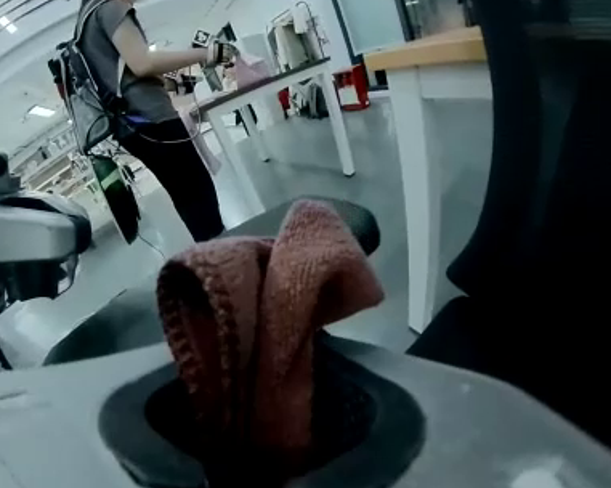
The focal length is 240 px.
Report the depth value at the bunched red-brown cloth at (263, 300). 7.5 centimetres.
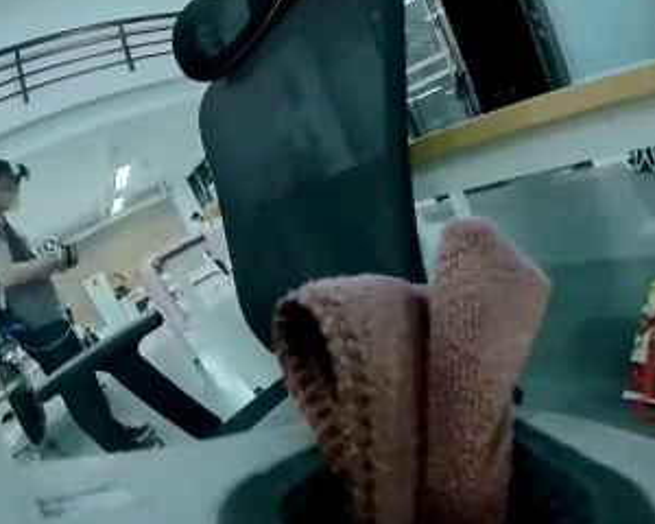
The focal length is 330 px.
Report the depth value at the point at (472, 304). 7.4 centimetres.
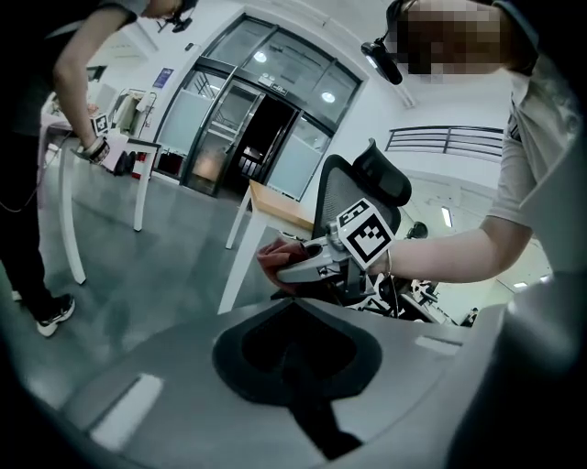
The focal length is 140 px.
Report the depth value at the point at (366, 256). 17.5 centimetres.
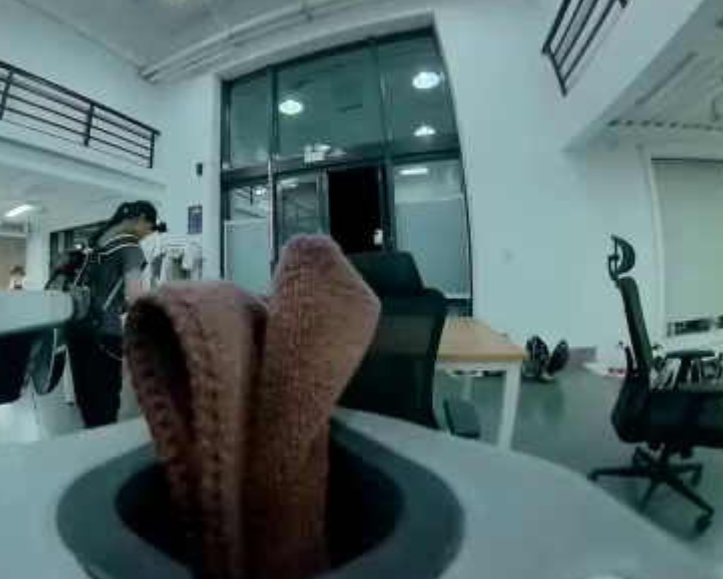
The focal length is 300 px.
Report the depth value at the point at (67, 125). 236.5 centimetres.
